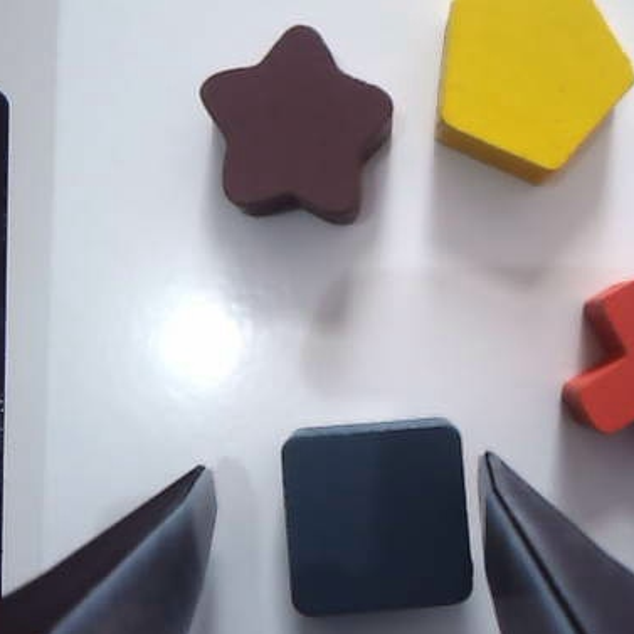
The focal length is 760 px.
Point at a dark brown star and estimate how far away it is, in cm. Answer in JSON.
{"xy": [298, 121], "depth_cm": 14.0}
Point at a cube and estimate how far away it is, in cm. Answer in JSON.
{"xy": [379, 515], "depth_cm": 13.4}
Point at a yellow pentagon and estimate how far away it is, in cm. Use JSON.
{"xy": [532, 69], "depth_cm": 14.1}
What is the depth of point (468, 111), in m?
0.14
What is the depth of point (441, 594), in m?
0.13
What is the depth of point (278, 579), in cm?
15.0
